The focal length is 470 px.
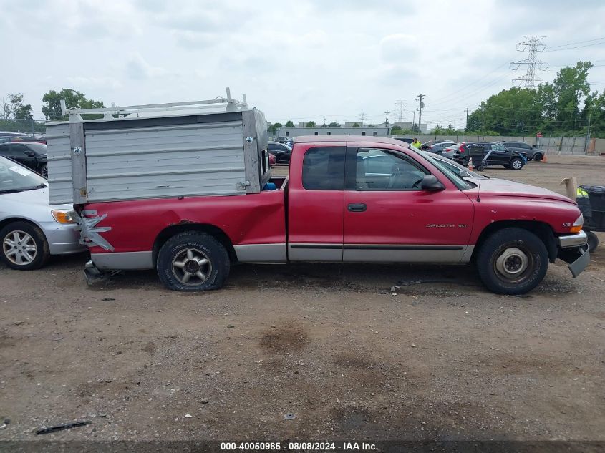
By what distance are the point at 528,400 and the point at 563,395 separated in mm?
288

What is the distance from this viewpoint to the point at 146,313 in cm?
493

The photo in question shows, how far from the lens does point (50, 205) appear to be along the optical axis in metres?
6.00

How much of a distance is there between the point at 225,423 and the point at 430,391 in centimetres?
149

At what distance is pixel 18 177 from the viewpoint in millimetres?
7137

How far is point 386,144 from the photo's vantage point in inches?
213

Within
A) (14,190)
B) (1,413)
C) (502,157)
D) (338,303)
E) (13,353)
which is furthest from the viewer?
(502,157)

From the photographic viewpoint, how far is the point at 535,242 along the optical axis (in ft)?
17.1

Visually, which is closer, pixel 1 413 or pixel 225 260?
pixel 1 413

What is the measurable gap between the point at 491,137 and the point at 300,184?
7677 centimetres

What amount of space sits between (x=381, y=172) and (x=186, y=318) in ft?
8.78

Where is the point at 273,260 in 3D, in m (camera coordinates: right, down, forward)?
(-0.34, 0.39, 5.48)

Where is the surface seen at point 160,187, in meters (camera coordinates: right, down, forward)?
(-1.63, -0.45, 5.36)

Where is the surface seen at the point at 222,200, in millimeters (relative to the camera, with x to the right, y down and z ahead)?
(-915, -294, 5324)

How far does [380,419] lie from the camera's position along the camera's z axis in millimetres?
3098

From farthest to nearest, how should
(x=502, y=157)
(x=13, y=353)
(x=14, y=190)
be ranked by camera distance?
(x=502, y=157), (x=14, y=190), (x=13, y=353)

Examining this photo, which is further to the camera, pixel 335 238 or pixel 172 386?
pixel 335 238

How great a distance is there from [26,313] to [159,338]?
5.70 feet

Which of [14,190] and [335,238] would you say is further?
[14,190]

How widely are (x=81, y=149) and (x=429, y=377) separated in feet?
14.3

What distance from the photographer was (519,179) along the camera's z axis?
20266 millimetres

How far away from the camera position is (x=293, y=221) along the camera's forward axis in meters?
5.34

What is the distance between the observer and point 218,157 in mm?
5324
